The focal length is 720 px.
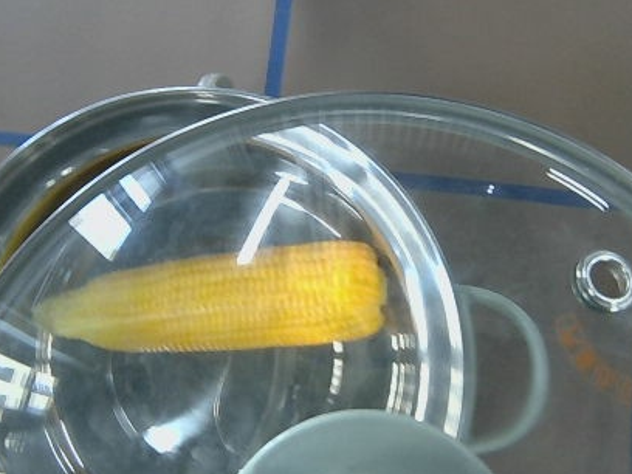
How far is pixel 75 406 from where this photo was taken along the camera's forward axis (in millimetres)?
235

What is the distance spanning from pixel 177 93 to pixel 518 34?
0.239m

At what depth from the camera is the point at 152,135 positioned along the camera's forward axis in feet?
1.126

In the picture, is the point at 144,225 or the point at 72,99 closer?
the point at 144,225

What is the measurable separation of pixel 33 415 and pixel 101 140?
157 mm

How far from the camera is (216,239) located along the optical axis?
24.8 cm

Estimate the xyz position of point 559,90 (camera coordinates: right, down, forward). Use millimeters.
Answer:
(155, -93, 457)

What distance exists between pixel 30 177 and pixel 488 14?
0.301m

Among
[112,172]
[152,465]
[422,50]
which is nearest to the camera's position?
[112,172]

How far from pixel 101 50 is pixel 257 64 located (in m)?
0.106

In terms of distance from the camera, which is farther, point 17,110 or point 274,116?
point 17,110

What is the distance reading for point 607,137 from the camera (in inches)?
17.74

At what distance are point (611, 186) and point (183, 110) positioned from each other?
0.681ft

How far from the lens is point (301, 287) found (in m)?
0.268

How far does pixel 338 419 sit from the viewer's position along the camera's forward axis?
160mm

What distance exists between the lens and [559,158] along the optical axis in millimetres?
208

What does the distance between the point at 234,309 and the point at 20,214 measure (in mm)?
141

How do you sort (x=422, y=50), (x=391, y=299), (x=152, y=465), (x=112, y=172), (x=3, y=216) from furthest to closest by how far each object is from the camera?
1. (x=422, y=50)
2. (x=3, y=216)
3. (x=391, y=299)
4. (x=152, y=465)
5. (x=112, y=172)

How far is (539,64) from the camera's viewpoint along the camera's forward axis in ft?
1.509

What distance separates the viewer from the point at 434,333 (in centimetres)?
26.7

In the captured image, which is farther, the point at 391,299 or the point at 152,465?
the point at 391,299

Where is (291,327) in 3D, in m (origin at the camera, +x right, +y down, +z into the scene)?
(-0.009, 0.035, 0.272)

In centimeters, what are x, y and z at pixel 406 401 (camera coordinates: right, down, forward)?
(3.5, 6.3, 27.2)
